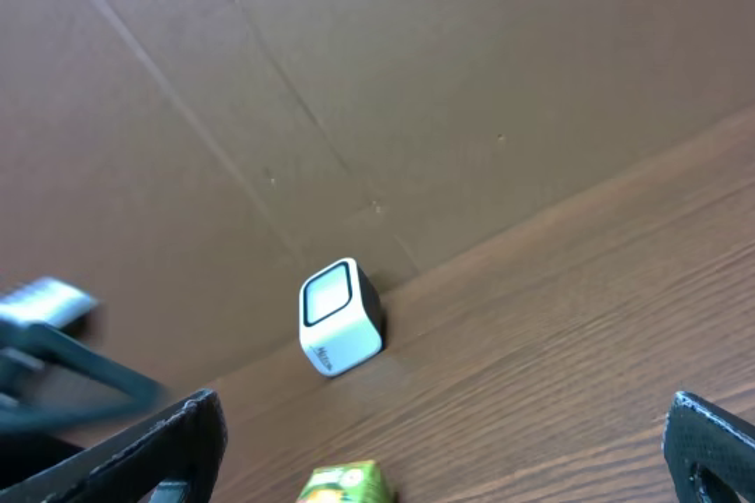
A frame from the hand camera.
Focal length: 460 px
Horizontal and vertical move so the jaws point at the green carton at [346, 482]?
1. right: 3 inches, down: 8 inches 2. right: 3 inches, up: 8 inches 3. left: 3 inches, down: 8 inches 4. left: 3 inches, up: 8 inches
Answer: 3.
How much does the wrist need to advance for the fingertips to be even with the green carton?
1. 6 inches 2. 12 inches
Answer: 1.
